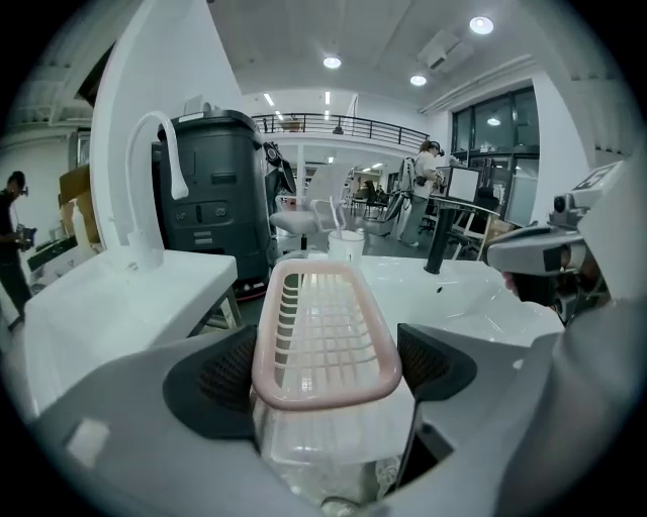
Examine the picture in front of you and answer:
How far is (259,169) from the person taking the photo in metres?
0.76

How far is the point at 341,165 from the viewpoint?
113.5 centimetres

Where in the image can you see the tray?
(326, 334)

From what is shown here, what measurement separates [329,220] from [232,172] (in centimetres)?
67.5

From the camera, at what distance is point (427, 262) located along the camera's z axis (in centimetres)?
38.6

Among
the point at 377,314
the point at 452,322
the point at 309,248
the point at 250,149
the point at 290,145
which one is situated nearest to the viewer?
the point at 377,314

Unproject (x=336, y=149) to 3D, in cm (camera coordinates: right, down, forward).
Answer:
(35.8, -394.9, 498.4)

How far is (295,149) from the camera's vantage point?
4.96m

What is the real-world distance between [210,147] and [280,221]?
61.8 centimetres

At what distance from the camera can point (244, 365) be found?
64 millimetres

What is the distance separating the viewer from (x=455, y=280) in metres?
0.35

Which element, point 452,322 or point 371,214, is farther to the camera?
point 371,214

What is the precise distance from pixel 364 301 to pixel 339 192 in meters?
1.10

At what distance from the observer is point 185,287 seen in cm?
21.3

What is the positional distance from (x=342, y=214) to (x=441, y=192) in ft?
5.61

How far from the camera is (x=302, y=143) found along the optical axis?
4.75 metres

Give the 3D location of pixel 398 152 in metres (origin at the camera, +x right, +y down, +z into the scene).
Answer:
(2.808, -4.020, 4.939)

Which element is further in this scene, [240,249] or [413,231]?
[413,231]
